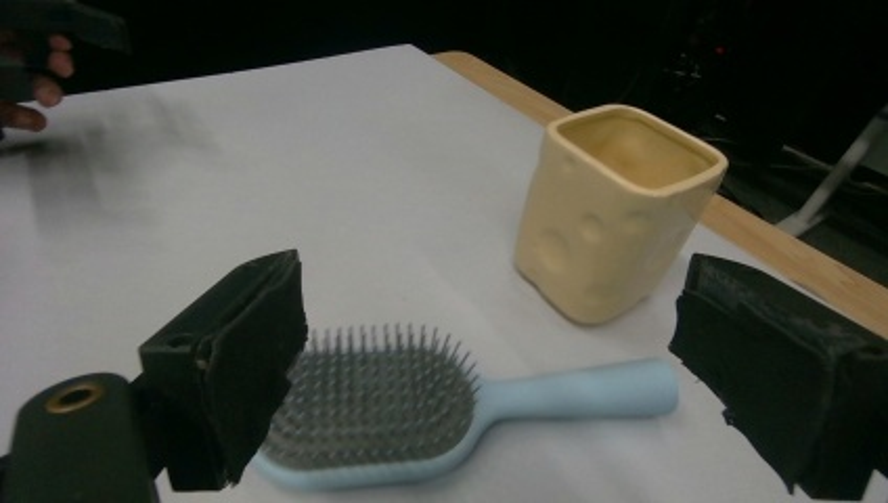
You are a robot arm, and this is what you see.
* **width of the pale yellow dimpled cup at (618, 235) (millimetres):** 100
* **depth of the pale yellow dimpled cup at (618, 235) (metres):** 0.241
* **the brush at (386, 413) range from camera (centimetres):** 21.6
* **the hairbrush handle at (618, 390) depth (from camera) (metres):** 0.244
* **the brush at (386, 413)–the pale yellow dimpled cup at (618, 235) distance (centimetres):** 14.9
